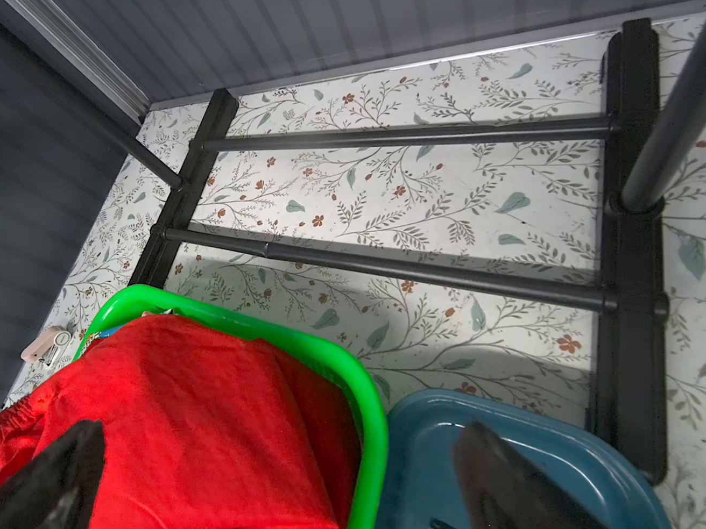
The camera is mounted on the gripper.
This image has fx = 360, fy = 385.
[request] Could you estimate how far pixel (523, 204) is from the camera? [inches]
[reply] Approximately 15.7 inches.
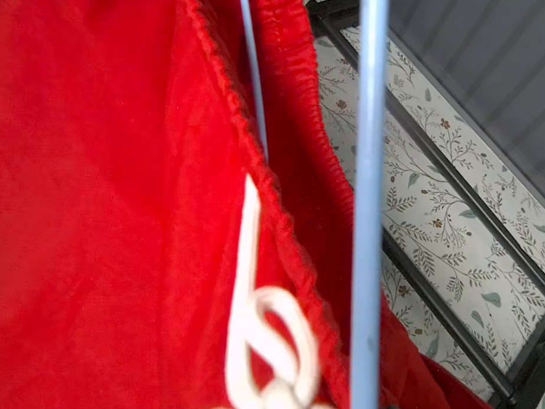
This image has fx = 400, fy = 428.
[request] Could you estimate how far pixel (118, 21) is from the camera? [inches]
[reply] Approximately 7.4 inches.
